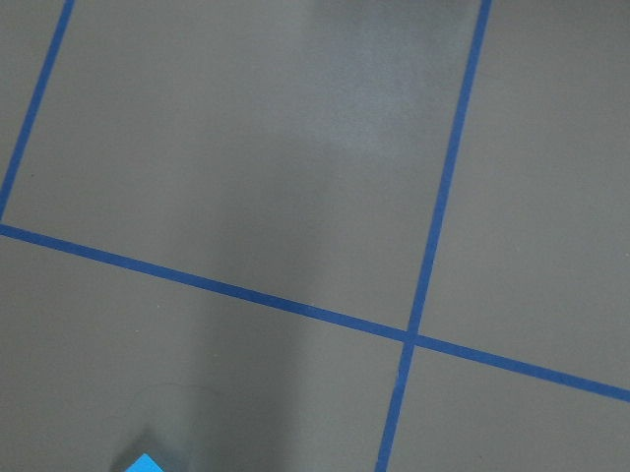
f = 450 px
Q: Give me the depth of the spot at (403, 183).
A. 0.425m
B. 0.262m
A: A
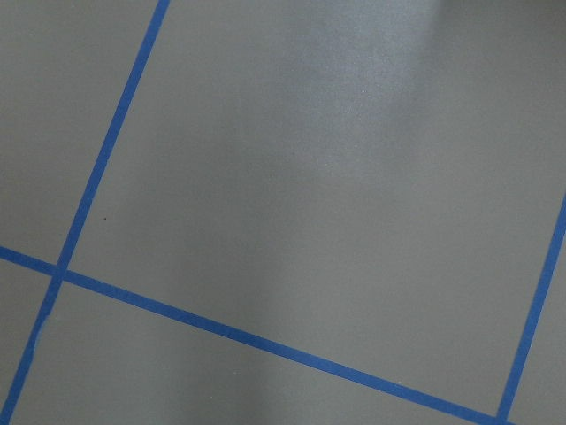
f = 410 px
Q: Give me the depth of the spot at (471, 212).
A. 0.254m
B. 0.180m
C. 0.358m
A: C
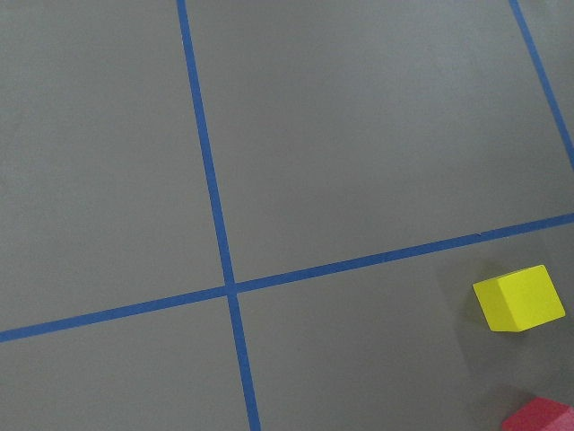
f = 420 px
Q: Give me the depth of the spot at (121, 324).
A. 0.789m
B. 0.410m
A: B
